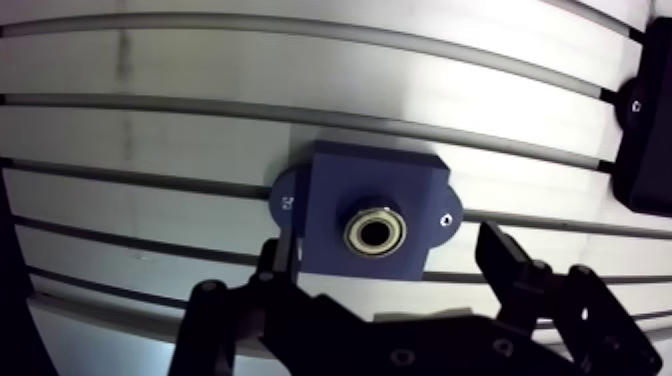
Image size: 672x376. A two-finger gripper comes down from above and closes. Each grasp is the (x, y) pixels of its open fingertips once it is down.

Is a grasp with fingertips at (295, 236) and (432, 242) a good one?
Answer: Yes

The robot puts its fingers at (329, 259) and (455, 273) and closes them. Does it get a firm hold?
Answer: No

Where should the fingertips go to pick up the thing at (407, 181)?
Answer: [[293, 202], [440, 216]]

